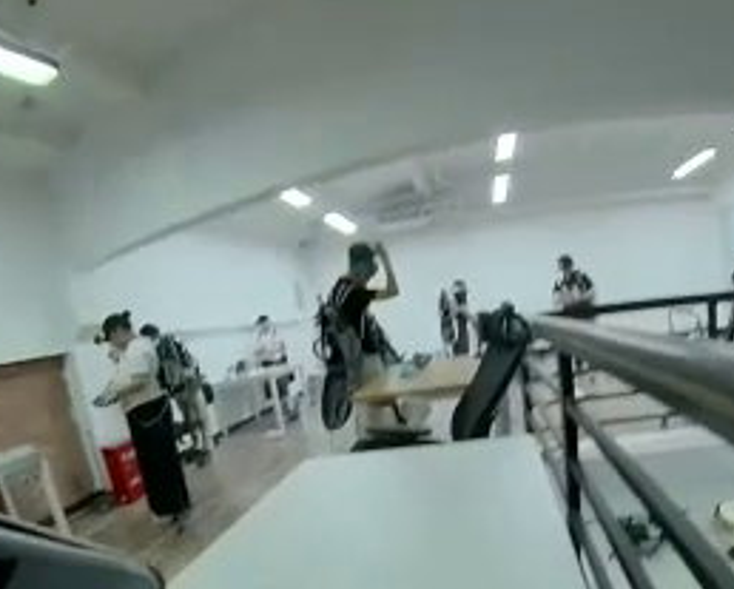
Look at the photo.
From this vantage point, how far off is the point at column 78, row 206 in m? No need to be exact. Around 2.2 m
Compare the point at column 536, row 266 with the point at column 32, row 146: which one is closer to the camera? The point at column 32, row 146
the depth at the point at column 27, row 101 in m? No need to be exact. Around 1.7 m
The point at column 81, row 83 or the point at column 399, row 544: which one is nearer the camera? The point at column 399, row 544
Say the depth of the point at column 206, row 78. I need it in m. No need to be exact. Around 1.9 m
